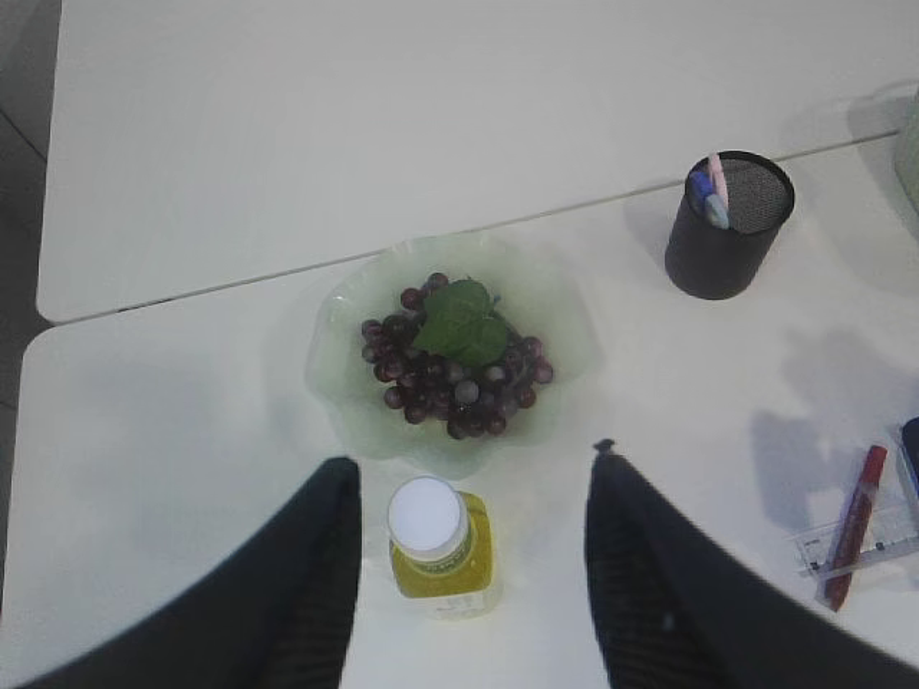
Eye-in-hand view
Give the bottle's coordinates in the camera frame, in centimetres, with axes x right, y down, z forward.
=> (-0.9, 11.5, 35.5)
